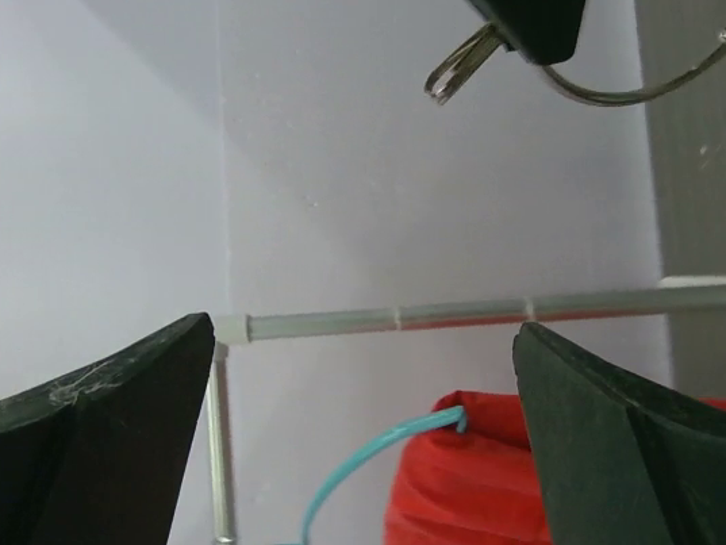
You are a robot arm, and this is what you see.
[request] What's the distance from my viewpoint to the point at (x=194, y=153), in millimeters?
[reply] 725 millimeters
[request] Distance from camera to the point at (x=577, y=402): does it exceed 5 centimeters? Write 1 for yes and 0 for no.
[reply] 1
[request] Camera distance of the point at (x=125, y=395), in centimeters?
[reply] 9.6 centimeters
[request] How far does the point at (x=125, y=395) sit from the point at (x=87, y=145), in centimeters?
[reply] 74.4 centimeters
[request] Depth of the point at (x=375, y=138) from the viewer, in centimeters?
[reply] 72.6 centimeters
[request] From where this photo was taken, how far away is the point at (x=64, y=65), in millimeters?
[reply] 732 millimeters
